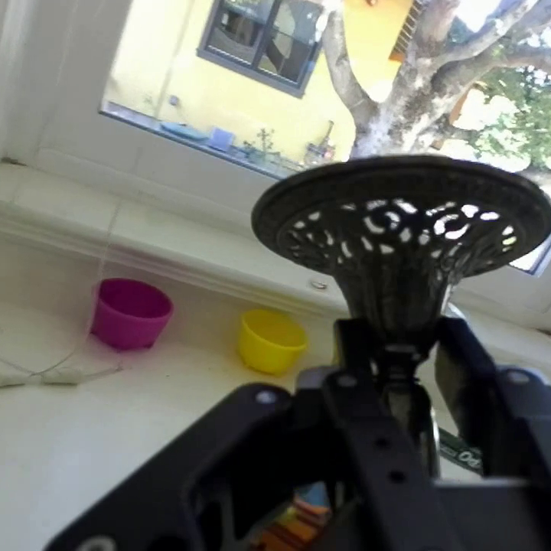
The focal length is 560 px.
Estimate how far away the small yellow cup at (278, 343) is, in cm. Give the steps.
True span ≈ 5.8 cm
Edge pixels: (237, 336), (306, 348)
Span in the image = sqrt((306 - 237)^2 + (348 - 336)^2) = 70 px
Depth = focal length * true span / span in the image = 560 * 5.8 / 70 = 46.4 cm
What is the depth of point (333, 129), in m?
0.56
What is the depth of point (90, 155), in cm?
49.6
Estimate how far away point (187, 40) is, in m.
0.49
